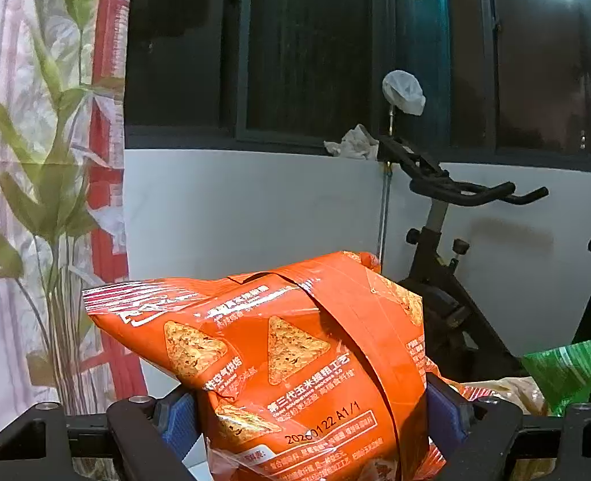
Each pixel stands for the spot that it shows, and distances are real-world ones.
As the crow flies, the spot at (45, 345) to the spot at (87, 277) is 5.7 inches.
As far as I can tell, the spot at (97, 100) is 25.4 inches from the camera.
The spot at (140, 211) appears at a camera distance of 41.7 inches.
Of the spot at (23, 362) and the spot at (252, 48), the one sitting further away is the spot at (252, 48).
